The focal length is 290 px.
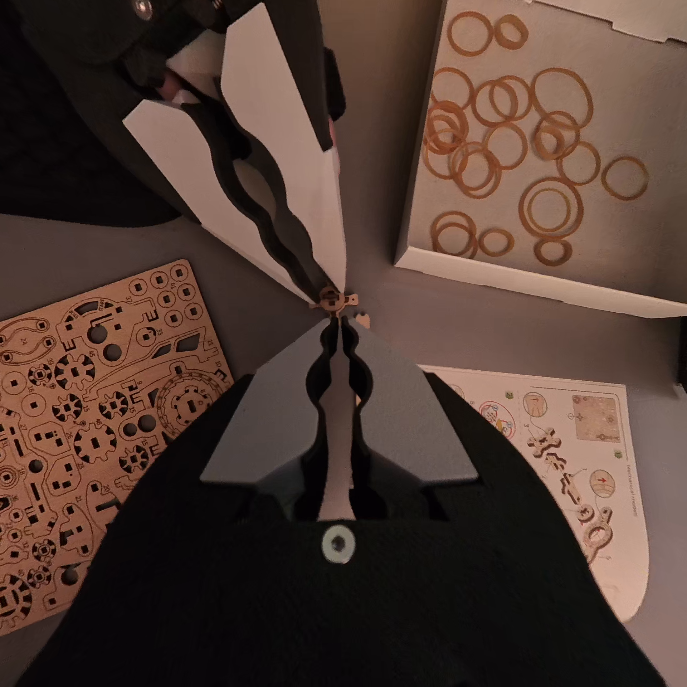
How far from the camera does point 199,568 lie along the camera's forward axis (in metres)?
0.047

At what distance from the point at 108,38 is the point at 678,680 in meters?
0.428

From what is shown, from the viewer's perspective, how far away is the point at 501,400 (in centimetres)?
17.7

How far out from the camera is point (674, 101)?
186 millimetres

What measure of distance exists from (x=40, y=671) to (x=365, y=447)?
0.199 feet

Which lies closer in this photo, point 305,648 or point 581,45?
point 305,648

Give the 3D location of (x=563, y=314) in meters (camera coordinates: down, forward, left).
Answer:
(-0.019, 0.183, -0.140)

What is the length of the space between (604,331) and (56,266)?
1.105 ft

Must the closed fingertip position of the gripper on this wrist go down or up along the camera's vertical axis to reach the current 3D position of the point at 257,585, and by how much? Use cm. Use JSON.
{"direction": "down", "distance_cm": 5.1}

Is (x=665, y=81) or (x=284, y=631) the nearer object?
(x=284, y=631)

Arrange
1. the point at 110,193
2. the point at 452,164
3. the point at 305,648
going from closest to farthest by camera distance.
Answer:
the point at 305,648, the point at 110,193, the point at 452,164

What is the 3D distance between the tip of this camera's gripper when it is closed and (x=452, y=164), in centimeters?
12.2

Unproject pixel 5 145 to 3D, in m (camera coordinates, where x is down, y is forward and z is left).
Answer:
(-0.103, 0.150, 0.175)

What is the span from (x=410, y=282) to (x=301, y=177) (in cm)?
9.2

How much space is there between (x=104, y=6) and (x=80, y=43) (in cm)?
1.4

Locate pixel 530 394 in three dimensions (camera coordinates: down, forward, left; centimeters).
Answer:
(3.2, 17.9, -11.6)

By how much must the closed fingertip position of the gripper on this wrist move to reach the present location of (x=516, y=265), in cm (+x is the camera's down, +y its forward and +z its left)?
(-3.6, 2.8, -11.1)

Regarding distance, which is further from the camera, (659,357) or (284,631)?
(659,357)

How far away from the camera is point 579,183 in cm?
18.3

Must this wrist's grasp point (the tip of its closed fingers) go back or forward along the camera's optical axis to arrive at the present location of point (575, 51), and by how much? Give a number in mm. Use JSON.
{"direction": "forward", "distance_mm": 31}

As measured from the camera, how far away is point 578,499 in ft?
0.547

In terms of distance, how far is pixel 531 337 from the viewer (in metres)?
0.182

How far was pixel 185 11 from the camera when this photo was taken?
89 mm

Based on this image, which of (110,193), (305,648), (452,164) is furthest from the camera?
(452,164)

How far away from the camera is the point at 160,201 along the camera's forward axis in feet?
0.530

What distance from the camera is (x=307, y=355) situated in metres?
0.104

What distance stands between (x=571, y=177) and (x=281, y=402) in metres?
0.227
